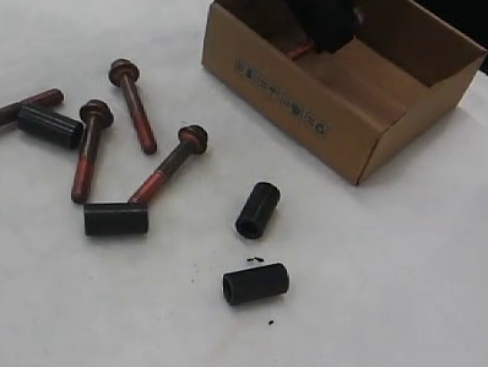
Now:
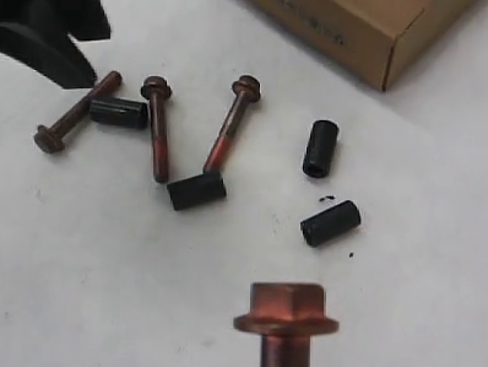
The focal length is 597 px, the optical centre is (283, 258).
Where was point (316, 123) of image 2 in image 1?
[259, 184]
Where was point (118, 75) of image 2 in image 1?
[60, 94]
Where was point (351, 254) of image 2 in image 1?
[270, 322]
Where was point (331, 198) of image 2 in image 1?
[260, 260]
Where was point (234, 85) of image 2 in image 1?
[181, 131]
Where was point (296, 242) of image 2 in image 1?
[213, 296]
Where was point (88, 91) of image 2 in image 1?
[23, 99]
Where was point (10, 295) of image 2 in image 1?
out of view
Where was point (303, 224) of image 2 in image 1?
[226, 276]
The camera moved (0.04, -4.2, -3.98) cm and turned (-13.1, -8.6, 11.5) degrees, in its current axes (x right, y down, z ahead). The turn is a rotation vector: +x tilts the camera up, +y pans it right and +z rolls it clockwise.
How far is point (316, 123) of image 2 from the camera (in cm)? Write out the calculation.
Same point in image 1: (259, 184)
Lens distortion: small
Corrected for the turn = (259, 184) rotated by (13.1, 8.6, -11.5) degrees = (320, 36)
Parallax in y = 36 - 123 = -87 px
Pixels from centre = 36 - 258 = -222 px
Depth = (focal length × move down - pixels from centre × move ahead) / parallax = (597 × (-4.2) - (-222) × (-3.98)) / (-87) = (-2507.4 - 883.56) / (-87) = -3390.96 / (-87) = 39.0 cm
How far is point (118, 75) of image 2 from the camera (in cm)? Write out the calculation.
Same point in image 1: (60, 94)
Lens distortion: small
Corrected for the turn = (60, 94) rotated by (13.1, 8.6, -11.5) degrees = (101, -9)
Parallax in y = -9 - 75 = -84 px
Pixels from centre = -9 - 258 = -267 px
Depth = (focal length × move down - pixels from centre × move ahead) / parallax = (597 × (-4.2) - (-267) × (-3.98)) / (-84) = (-2507.4 - 1062.66) / (-84) = -3570.06 / (-84) = 42.5 cm
